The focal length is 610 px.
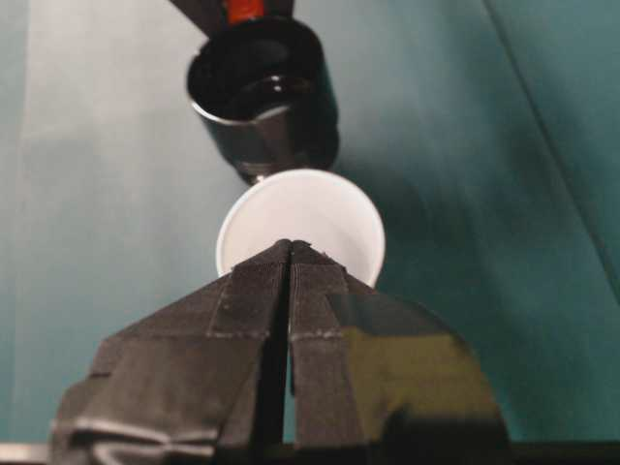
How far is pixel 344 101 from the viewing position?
399 millimetres

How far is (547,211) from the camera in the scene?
1.123 ft

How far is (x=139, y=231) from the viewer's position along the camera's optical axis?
15.18 inches

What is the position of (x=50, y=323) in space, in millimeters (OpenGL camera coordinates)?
(-166, -38, -369)

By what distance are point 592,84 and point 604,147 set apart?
0.05m

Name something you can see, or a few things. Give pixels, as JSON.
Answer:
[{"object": "holder", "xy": [261, 92]}, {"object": "cup", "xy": [299, 218]}]

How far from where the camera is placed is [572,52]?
1.262ft

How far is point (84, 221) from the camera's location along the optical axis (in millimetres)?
396

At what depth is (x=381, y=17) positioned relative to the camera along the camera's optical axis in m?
0.42

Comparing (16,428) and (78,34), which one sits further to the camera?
(78,34)

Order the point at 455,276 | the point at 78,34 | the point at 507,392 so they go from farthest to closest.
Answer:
the point at 78,34, the point at 455,276, the point at 507,392

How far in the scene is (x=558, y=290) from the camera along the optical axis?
12.69 inches

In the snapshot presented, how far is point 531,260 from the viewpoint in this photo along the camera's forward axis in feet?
1.09

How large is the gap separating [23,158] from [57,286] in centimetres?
11.3

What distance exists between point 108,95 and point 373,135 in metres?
0.20

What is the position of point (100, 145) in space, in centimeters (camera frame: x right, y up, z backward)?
(-15.5, 8.1, -42.1)

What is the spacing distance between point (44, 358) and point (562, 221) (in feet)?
1.02

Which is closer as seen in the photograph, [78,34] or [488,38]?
[488,38]
